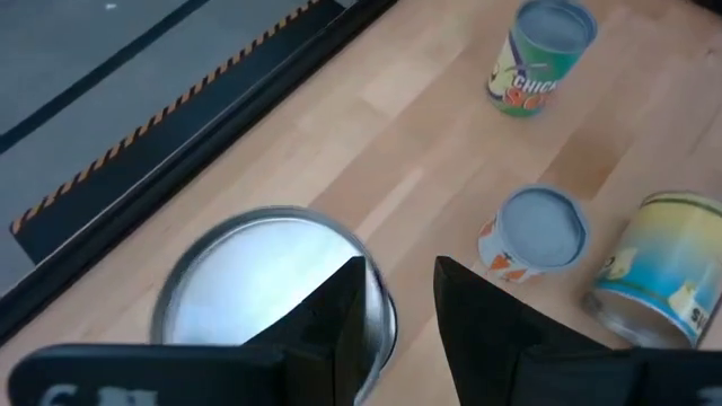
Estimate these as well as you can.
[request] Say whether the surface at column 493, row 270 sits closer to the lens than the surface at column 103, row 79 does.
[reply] Yep
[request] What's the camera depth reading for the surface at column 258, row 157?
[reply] It's 35.1 cm away.
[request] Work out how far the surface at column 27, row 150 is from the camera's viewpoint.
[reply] Its depth is about 142.3 cm.
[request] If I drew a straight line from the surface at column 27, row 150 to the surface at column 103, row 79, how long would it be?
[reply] They're about 40.7 cm apart.
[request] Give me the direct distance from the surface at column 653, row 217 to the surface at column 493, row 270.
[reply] Estimated: 12.3 cm.
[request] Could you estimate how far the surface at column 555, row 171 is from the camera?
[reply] The depth is 34.0 cm.
